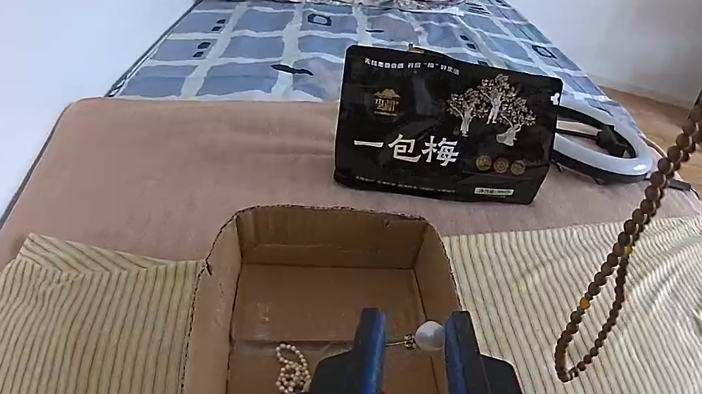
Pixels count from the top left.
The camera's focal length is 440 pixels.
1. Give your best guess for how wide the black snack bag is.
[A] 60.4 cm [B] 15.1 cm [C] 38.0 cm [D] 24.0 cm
B
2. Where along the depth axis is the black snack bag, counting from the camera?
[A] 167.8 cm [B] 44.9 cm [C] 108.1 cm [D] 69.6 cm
B
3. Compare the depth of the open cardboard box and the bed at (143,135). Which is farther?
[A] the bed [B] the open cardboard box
A
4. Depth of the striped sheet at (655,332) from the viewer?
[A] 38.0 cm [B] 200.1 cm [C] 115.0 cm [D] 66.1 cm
A
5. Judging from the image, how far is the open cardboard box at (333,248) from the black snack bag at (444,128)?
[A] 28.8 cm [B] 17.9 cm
B
